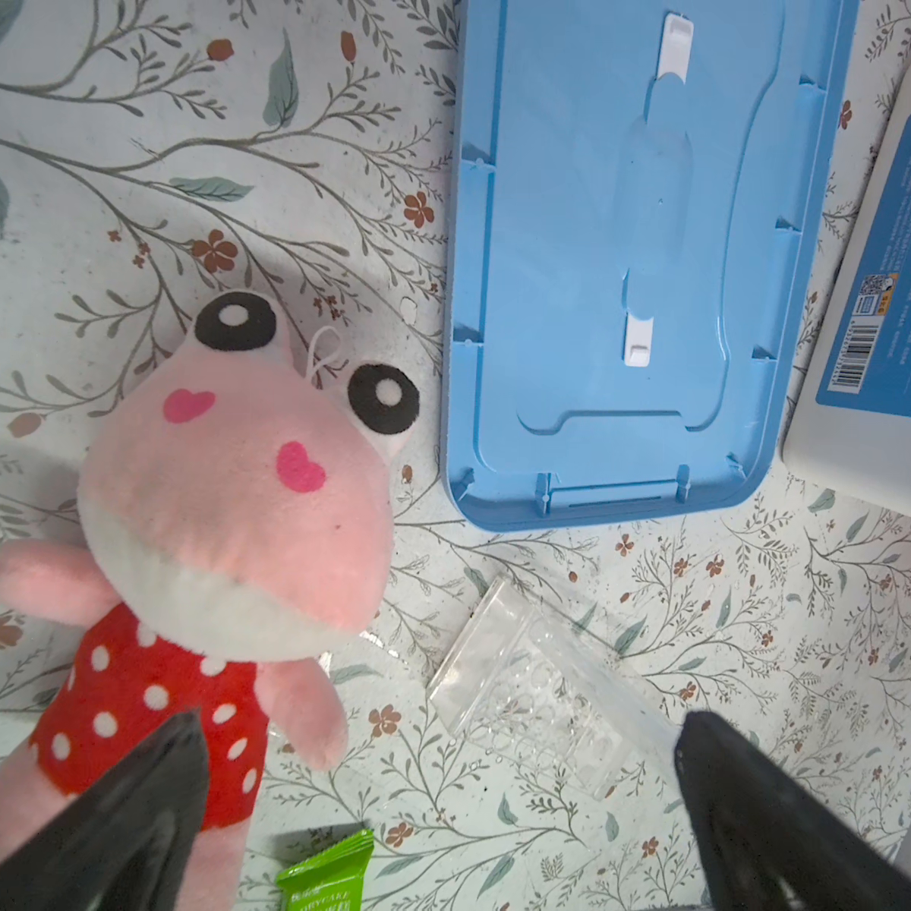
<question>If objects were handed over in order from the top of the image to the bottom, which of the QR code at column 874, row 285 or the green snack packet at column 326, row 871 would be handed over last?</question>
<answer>The green snack packet</answer>
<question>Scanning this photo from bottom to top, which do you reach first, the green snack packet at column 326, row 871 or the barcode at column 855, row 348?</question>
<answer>The green snack packet</answer>
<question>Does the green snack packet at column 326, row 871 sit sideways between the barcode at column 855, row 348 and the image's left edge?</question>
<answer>Yes</answer>
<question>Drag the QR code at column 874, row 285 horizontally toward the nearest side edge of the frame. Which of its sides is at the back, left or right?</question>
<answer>Left</answer>
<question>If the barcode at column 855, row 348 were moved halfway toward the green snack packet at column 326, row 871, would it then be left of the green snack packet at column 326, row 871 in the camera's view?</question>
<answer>No</answer>
